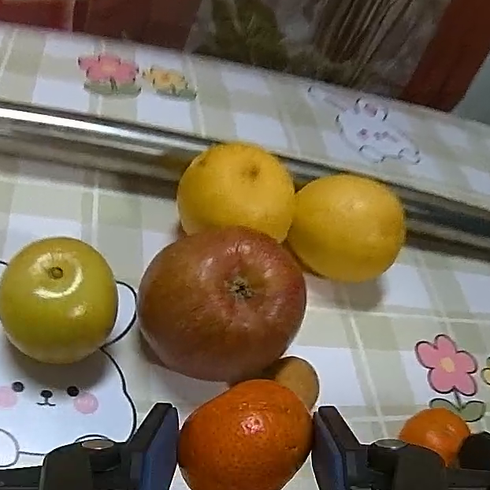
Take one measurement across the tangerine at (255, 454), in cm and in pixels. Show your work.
True span ≈ 2.8 cm
Endpoints: (204, 403), (286, 484)
Span in the image = √((286 − 204)² + (484 − 403)²) = 115 px
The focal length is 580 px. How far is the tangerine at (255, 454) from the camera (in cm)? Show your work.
Distance = focal length × true span / span in the image = 580 × 2.8 / 115 = 14.1 cm
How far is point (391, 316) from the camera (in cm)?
30.8
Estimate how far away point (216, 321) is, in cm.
20.3
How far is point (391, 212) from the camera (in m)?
0.281
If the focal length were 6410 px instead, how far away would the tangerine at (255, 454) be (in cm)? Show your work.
Distance = focal length × true span / span in the image = 6410 × 2.8 / 115 = 156.1 cm
